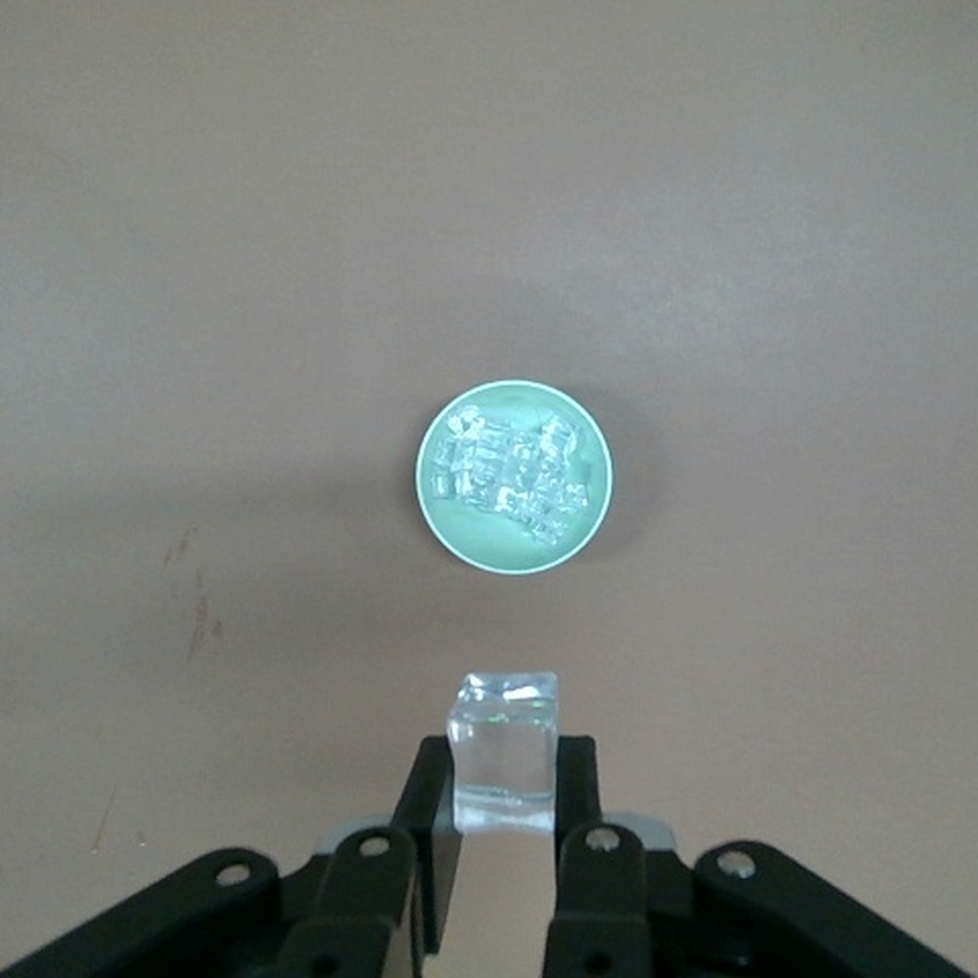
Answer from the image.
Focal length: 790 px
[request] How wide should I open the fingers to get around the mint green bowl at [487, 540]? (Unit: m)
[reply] approximately 0.136 metres
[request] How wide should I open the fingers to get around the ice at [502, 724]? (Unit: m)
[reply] approximately 0.020 metres
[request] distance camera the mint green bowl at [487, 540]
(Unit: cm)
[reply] approximately 57.2 centimetres
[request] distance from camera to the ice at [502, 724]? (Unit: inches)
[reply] approximately 6.0 inches
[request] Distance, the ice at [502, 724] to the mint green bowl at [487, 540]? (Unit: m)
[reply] approximately 0.421 metres
